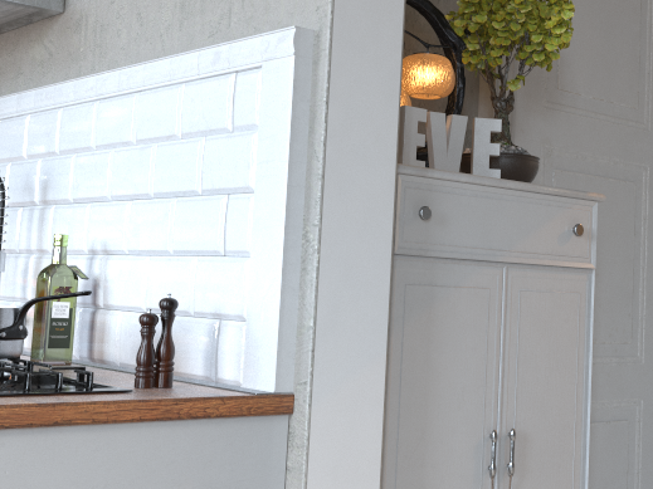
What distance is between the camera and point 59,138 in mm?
2781

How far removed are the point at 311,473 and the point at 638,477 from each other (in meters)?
1.62

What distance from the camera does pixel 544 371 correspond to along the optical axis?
7.97 ft

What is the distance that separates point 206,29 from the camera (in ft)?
7.73

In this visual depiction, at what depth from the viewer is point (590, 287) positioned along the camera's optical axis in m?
2.53

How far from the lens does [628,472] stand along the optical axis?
128 inches

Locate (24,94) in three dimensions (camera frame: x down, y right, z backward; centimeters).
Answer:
(-39, -77, -297)

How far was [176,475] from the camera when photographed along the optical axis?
1.89 metres

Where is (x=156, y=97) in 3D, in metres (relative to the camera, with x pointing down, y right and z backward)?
(-0.31, -0.36, -2.42)

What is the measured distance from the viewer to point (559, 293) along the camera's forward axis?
2.46 m

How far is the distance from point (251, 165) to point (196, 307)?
31cm

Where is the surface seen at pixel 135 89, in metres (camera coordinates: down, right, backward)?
(-0.34, -0.42, -2.50)

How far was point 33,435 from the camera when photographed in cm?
175

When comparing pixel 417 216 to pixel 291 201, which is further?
pixel 417 216

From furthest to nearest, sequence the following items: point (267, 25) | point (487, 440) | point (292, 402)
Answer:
point (487, 440), point (267, 25), point (292, 402)

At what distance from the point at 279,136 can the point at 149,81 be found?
1.73 feet

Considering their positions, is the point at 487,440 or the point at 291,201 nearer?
the point at 291,201

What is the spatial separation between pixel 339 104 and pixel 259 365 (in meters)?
0.49

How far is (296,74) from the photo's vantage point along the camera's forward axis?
203cm

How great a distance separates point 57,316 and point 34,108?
0.68m

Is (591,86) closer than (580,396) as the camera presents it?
No

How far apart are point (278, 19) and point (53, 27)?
103 cm

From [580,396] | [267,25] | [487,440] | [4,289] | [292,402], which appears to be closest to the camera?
[292,402]
